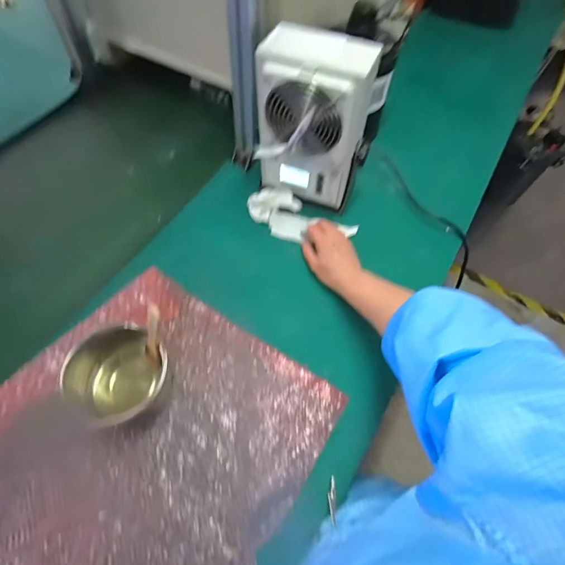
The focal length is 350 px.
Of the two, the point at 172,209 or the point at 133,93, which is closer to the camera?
the point at 172,209

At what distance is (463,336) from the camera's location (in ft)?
0.984

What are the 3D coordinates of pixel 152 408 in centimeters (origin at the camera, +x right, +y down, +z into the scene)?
(-17.1, 16.6, 46.5)

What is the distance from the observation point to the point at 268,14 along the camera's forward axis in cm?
51.9

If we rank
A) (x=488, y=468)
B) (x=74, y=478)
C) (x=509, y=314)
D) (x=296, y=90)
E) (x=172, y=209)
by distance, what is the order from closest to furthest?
1. (x=488, y=468)
2. (x=74, y=478)
3. (x=296, y=90)
4. (x=172, y=209)
5. (x=509, y=314)

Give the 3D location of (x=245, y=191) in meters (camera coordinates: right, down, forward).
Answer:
(-0.072, -0.180, 0.698)

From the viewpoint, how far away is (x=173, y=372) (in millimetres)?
492

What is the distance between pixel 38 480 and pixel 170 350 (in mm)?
209

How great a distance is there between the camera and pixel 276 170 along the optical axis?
627mm

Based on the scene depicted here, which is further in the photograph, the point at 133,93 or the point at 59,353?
the point at 133,93

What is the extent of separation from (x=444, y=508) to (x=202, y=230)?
59.7 centimetres

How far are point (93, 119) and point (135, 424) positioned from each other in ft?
2.568

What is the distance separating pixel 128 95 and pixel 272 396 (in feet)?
2.772

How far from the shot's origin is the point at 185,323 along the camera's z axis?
0.528m

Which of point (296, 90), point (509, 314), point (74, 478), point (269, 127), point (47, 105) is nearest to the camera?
point (74, 478)

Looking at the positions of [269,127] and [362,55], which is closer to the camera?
[362,55]

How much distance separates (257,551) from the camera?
39.5 cm

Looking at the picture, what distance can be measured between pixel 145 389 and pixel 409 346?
0.349 meters

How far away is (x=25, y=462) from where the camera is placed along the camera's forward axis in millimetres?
431

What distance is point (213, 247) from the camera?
717 mm

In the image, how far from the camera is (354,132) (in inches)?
20.71

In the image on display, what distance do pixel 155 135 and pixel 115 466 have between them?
837 millimetres

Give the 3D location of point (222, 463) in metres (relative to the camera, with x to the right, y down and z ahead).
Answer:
(-0.074, 0.223, 0.436)
